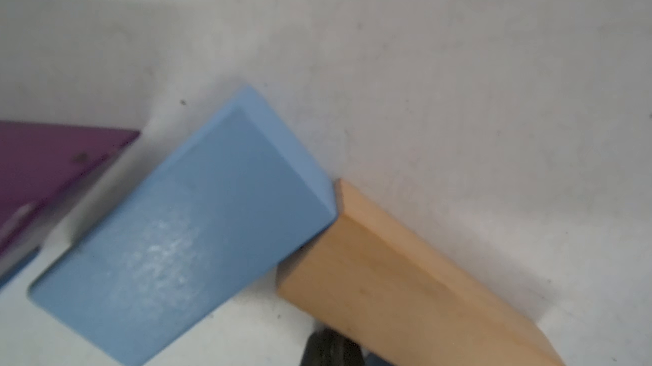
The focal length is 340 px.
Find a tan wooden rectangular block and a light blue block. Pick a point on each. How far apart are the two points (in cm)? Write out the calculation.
Tan wooden rectangular block: at (368, 278), depth ≈ 7.1 cm
Light blue block: at (235, 201), depth ≈ 6.3 cm
Offset in the image plane ≈ 3.0 cm
Depth offset = 7.1 − 6.3 = 0.8 cm
Distance = √(offset in the image plane² + depth offset²) = √(3.0² + 0.8²) = 3.1 cm
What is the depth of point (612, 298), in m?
0.098
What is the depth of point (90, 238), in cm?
6.3
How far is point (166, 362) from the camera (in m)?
0.096
